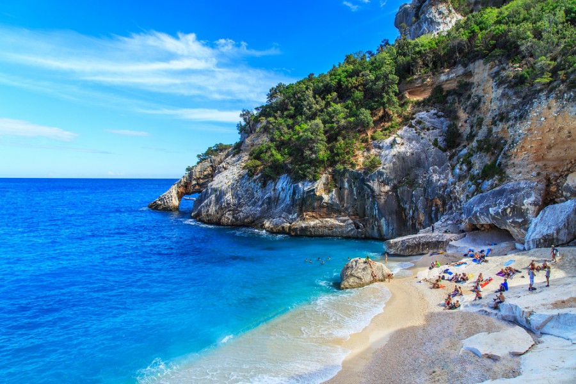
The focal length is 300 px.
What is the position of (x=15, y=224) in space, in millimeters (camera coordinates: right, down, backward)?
(-43544, 5258, -47938)

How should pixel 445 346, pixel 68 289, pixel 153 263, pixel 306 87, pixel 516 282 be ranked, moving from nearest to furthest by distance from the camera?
pixel 445 346, pixel 516 282, pixel 68 289, pixel 153 263, pixel 306 87

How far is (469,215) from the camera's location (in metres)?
26.7

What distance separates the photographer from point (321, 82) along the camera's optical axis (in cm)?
5281

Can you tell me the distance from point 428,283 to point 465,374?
433 inches

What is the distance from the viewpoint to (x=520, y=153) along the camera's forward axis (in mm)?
25656

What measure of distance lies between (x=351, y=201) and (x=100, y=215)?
51000mm

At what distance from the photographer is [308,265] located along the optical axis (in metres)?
27.9

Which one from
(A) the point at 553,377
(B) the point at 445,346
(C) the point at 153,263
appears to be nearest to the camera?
(A) the point at 553,377

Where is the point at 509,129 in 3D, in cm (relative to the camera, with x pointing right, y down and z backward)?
(2061, -580, -2792)

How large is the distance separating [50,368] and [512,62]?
147 feet

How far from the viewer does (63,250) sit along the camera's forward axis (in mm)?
33406

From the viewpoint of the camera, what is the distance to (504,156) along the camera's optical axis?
26.8 m

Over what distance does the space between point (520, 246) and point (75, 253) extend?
4164 cm

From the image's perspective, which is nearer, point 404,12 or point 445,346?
point 445,346

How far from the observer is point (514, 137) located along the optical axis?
86.9 feet

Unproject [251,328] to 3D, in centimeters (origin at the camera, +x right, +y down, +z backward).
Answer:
(-208, 772, -1698)

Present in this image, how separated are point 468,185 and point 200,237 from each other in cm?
3237

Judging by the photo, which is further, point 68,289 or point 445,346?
point 68,289

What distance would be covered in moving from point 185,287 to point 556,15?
44.8 meters

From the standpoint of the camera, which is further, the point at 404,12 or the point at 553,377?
the point at 404,12

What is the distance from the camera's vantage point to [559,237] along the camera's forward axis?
2039cm

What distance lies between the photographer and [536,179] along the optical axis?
78.1 ft
